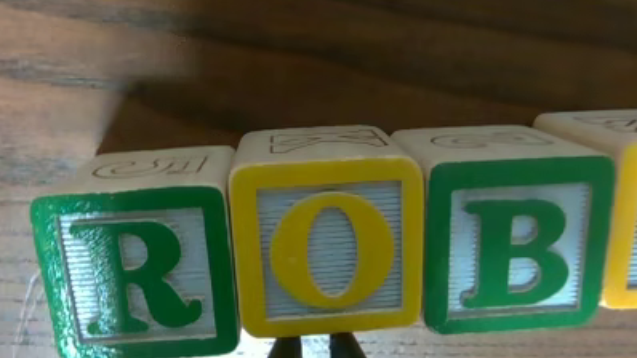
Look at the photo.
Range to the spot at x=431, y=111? 108 mm
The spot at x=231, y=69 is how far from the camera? 103 mm
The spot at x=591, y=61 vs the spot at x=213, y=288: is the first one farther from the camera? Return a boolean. true
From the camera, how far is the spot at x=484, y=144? 88 mm
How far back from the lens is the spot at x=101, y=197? 73 mm
